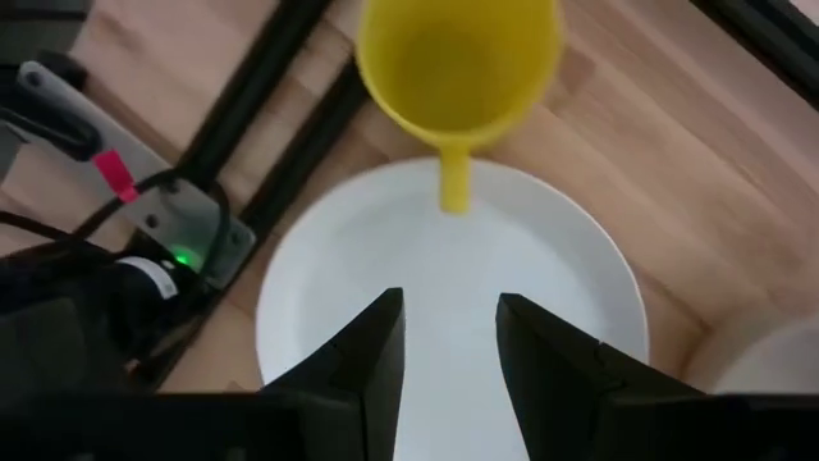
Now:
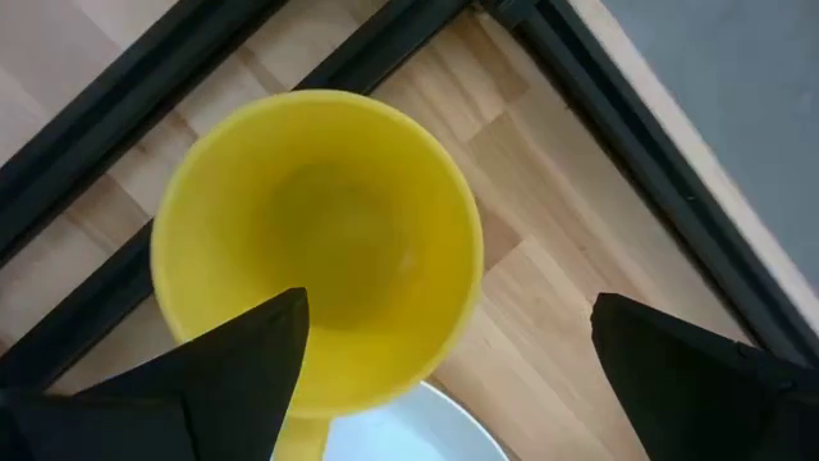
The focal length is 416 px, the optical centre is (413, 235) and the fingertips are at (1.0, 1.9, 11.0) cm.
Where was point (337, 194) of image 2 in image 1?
[449, 46]
